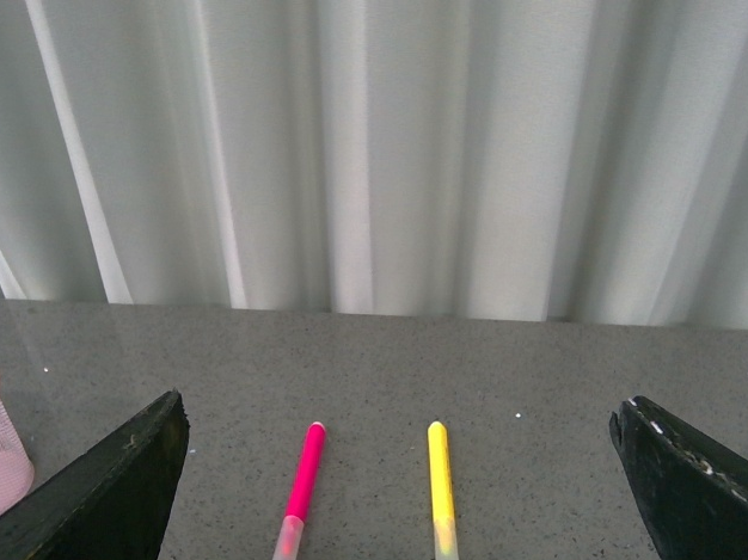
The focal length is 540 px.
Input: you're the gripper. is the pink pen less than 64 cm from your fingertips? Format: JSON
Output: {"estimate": true}
